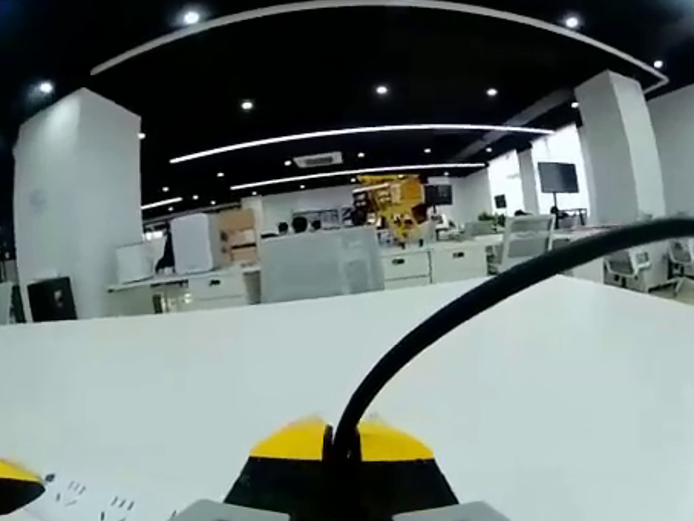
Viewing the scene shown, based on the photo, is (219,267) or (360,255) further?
(219,267)

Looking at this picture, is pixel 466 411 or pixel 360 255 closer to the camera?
pixel 466 411

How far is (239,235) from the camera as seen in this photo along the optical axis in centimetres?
272.5

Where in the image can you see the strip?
(98,507)

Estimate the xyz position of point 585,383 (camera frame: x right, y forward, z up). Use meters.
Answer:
(0.196, 0.197, -0.099)

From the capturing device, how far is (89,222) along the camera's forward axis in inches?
80.22

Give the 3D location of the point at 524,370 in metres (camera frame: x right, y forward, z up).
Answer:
(0.162, 0.251, -0.099)

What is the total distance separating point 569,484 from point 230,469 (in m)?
0.20

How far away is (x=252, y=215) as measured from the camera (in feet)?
9.12

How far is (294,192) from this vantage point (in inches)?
203.53

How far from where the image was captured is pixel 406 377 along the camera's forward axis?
280 mm

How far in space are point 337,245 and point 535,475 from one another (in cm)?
110.1

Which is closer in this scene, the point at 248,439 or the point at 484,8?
the point at 248,439

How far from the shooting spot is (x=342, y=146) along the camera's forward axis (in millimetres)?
4884

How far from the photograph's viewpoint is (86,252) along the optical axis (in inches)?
78.07

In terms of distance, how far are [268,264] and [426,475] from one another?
1.15 m

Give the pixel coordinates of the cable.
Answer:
(520, 275)

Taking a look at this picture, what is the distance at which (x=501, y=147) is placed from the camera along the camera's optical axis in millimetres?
4949

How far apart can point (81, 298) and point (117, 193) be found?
1058mm
